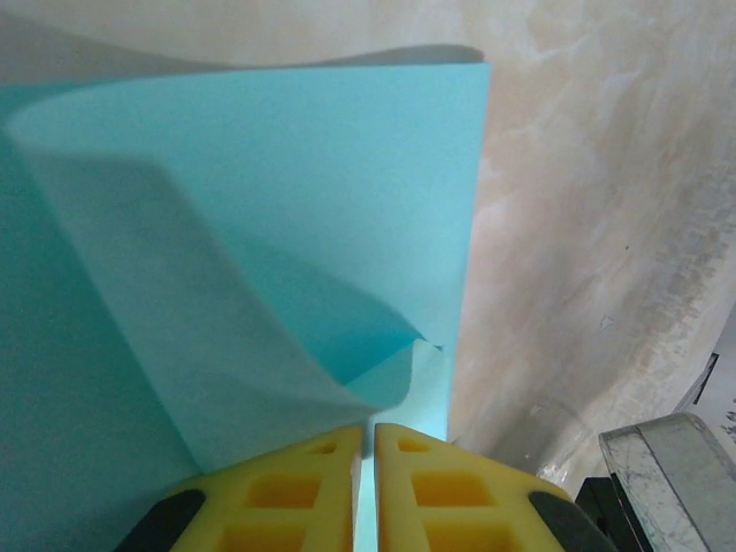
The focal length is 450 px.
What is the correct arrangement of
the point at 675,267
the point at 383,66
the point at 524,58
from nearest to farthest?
the point at 383,66
the point at 524,58
the point at 675,267

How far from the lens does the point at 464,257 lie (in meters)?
0.097

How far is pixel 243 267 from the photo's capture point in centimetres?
6.4

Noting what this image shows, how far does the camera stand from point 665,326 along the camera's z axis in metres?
0.276

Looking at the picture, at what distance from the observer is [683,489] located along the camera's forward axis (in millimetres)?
96

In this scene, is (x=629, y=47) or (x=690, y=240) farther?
(x=690, y=240)

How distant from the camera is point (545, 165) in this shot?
106 millimetres

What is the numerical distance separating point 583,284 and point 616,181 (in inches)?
1.38

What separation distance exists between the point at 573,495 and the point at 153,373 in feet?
0.942

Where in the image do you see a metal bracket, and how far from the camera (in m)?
(673,472), 0.099 m

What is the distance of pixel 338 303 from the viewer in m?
0.079

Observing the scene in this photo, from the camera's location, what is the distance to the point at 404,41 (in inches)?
2.59

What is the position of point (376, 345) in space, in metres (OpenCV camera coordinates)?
(0.003, 0.013, 0.089)

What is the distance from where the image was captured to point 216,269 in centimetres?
6.1

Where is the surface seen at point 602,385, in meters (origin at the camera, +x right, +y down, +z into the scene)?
(0.119, 0.052, 0.221)

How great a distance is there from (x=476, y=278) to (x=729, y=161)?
0.218 m

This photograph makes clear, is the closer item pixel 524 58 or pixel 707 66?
pixel 524 58

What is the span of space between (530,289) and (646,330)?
165 millimetres
